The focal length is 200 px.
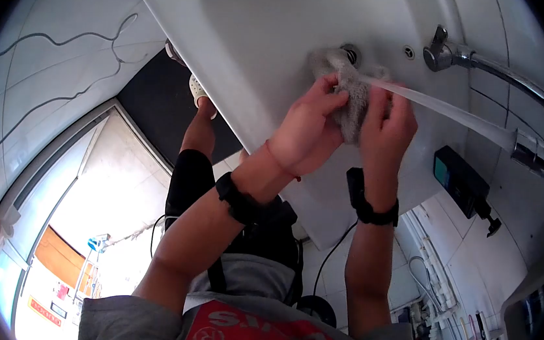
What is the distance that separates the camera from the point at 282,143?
0.214 meters

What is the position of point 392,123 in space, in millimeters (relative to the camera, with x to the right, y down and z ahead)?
(139, -55, 197)

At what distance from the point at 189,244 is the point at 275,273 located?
0.257 meters

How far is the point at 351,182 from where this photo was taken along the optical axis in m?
0.306

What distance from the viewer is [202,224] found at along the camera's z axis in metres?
0.236

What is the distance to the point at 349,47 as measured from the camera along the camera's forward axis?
0.351 metres

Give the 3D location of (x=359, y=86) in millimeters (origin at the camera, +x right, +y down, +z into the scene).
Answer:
(106, -103, 213)

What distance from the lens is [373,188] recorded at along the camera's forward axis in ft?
0.797

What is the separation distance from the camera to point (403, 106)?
19.0cm

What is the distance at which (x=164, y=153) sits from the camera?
4.112 feet

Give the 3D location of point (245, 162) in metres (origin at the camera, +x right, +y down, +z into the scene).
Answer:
(-0.031, -0.009, 0.236)

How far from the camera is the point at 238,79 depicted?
0.835 feet

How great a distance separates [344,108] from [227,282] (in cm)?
37.0

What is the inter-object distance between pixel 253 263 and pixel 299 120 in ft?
1.118

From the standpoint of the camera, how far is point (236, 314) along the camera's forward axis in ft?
0.680
